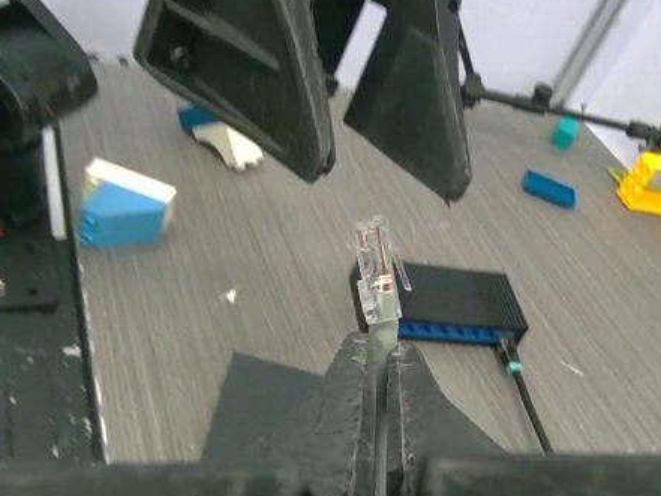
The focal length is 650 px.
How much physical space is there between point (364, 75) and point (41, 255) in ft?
0.938

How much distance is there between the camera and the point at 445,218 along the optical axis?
0.648m

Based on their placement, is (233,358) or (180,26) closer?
(180,26)

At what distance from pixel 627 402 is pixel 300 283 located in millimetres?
293

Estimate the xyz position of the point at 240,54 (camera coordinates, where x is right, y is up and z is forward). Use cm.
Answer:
(-2.8, 6.2, 21.6)

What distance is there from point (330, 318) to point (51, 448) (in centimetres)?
21.1

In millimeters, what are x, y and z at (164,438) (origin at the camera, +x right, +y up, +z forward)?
(-97, -113, 391)

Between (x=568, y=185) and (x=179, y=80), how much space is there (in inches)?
25.64

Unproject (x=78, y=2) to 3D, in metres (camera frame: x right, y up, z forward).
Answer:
(-0.253, 0.249, 0.695)

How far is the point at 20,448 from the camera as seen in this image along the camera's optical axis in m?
0.364

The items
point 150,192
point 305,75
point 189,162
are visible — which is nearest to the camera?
point 305,75

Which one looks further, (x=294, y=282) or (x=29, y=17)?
(x=294, y=282)

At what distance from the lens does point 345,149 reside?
2.258 feet

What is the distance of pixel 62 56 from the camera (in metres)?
0.414

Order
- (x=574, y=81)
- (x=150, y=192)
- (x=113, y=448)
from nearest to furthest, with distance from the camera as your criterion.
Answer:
(x=113, y=448)
(x=150, y=192)
(x=574, y=81)

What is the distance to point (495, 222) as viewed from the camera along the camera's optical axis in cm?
66.8

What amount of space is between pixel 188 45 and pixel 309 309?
300 mm

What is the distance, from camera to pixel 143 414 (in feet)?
1.308

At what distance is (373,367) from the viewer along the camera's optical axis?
0.122 metres

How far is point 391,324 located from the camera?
137 millimetres

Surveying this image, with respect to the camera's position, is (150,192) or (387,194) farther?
(387,194)

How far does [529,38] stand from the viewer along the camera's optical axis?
35.98 inches

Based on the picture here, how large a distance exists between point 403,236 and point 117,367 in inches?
11.36
